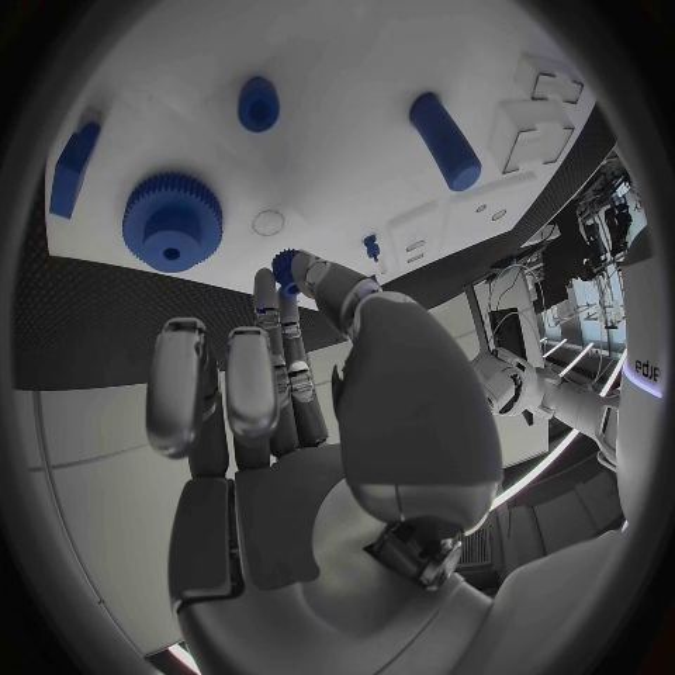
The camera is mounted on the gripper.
the surface at (402, 200) z distance from camera: 14.0cm
distance camera to the surface at (162, 301): 16.0cm
the surface at (352, 124) range from camera: 7.3cm
further back: the surface at (468, 273) or the surface at (231, 182): the surface at (468, 273)
distance camera to the surface at (215, 207): 8.7cm
